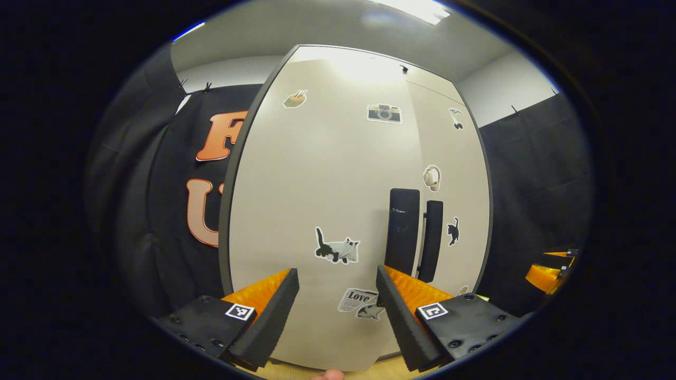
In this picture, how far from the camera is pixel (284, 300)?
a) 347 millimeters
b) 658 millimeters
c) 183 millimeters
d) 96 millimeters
d
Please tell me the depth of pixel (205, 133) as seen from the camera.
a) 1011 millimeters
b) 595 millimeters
b
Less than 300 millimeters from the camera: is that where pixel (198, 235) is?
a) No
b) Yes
a
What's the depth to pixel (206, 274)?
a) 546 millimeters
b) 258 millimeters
a
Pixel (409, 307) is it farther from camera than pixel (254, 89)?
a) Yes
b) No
b
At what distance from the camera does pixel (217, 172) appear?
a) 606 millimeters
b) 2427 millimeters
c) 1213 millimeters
a
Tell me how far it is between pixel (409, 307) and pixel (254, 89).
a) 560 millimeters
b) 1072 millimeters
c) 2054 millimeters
b
